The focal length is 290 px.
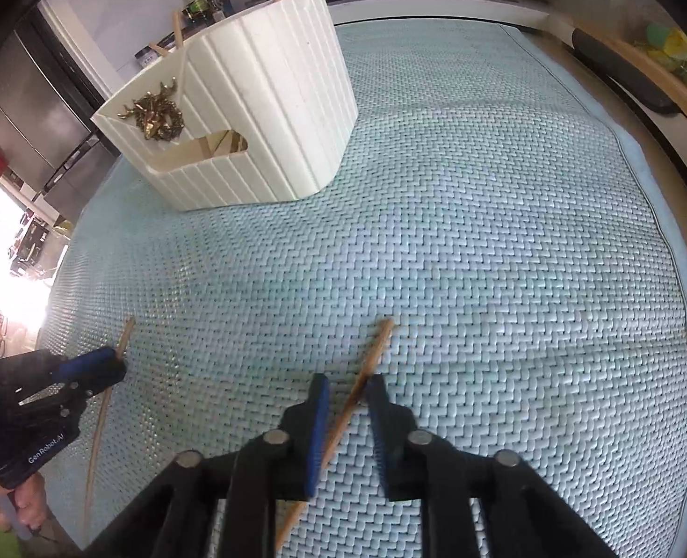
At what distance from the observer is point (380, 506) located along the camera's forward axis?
0.101m

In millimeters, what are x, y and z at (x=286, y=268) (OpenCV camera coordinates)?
(-34, -7, 171)

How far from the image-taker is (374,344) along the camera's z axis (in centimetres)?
13.7

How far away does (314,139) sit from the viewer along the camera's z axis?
0.593 ft

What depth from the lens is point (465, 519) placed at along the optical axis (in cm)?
4.1

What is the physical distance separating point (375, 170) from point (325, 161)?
0.036 meters

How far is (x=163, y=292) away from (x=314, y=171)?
14.6cm

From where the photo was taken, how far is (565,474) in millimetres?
83

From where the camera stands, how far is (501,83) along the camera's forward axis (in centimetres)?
22.7

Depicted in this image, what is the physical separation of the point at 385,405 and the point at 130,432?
0.193 metres

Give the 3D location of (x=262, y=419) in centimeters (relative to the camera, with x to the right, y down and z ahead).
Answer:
(-4.3, 7.3, 13.4)

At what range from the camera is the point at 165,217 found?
0.241m

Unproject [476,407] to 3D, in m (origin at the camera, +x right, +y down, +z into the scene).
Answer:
(0.062, 0.058, 0.113)

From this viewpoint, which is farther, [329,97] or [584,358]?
[329,97]

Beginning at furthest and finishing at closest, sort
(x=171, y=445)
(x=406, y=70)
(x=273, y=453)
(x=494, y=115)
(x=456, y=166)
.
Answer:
(x=406, y=70) → (x=494, y=115) → (x=456, y=166) → (x=171, y=445) → (x=273, y=453)

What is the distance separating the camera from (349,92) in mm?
216

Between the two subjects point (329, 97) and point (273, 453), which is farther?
point (329, 97)

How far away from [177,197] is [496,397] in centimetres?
27.7

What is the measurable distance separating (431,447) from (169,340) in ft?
0.588

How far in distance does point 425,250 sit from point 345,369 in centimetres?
7.8

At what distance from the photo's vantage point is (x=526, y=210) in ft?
0.502

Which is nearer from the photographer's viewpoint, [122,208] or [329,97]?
[329,97]

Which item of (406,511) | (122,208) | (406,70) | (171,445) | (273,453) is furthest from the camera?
(122,208)
